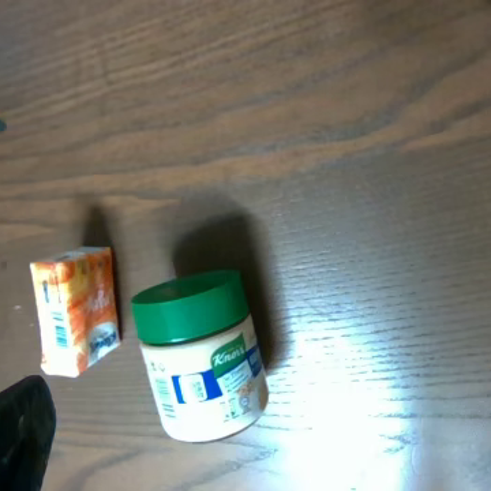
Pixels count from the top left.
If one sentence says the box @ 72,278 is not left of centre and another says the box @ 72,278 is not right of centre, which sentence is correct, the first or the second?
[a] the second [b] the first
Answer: a
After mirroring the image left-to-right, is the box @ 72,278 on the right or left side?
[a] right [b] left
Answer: a
